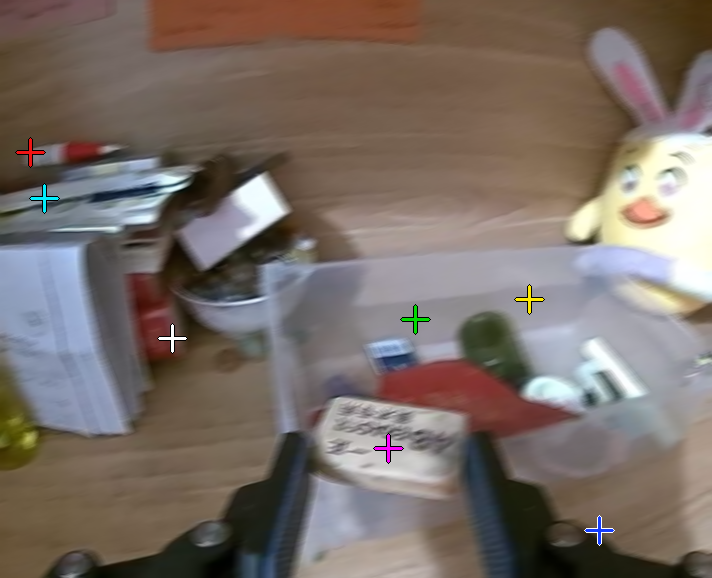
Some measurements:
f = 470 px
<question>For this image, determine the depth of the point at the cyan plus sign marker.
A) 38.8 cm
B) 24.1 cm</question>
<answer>B</answer>
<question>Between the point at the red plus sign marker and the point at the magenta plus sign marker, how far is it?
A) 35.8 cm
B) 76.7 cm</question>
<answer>A</answer>
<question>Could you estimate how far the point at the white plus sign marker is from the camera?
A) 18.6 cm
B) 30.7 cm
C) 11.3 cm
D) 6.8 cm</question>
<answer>B</answer>
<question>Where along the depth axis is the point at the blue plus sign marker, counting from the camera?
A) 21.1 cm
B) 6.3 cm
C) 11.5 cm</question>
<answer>A</answer>
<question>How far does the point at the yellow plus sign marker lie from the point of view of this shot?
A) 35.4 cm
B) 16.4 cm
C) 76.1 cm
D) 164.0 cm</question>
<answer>A</answer>
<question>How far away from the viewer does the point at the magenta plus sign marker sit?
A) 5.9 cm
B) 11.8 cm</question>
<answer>B</answer>
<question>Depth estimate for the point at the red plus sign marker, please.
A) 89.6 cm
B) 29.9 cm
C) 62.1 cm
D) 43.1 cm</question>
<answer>B</answer>
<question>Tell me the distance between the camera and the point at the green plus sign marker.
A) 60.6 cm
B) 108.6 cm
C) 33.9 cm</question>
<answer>C</answer>
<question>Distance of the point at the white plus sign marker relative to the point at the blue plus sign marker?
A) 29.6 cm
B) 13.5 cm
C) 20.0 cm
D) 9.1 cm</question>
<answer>A</answer>
